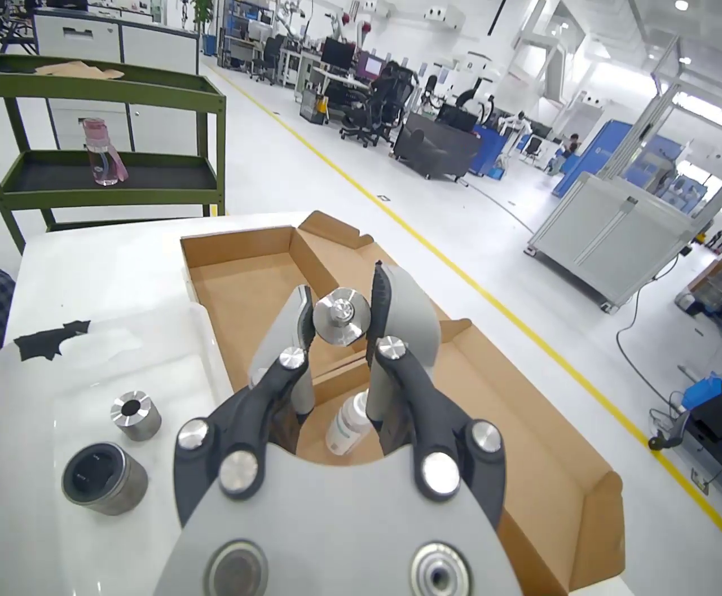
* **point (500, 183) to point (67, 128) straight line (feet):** 15.6
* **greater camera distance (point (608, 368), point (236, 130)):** point (236, 130)
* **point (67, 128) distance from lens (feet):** 4.1
